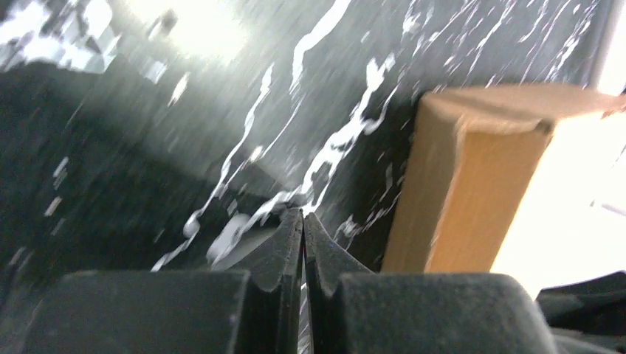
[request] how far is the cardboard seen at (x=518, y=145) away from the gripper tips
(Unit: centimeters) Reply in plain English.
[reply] The distance from the fingertips to the cardboard seen at (x=518, y=145) is 10.1 cm.
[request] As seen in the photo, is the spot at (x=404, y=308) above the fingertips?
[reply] No.
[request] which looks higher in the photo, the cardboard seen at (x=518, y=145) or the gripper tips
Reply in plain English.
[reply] In the photo, the cardboard seen at (x=518, y=145) appears higher than the gripper tips.
